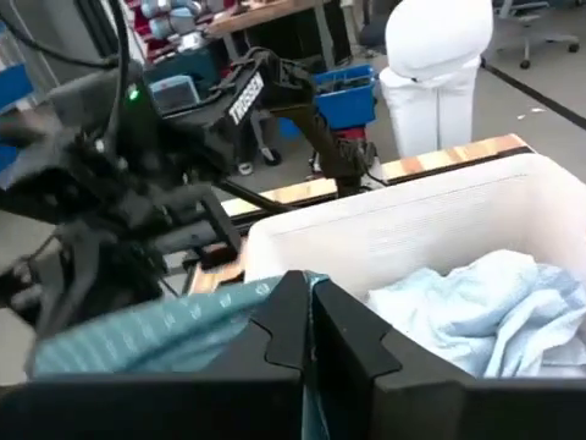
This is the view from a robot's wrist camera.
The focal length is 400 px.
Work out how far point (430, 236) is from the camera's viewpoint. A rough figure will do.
About 549 mm.

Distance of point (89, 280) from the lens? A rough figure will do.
About 215 mm.

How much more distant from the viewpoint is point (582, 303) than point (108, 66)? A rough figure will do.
About 143 mm.

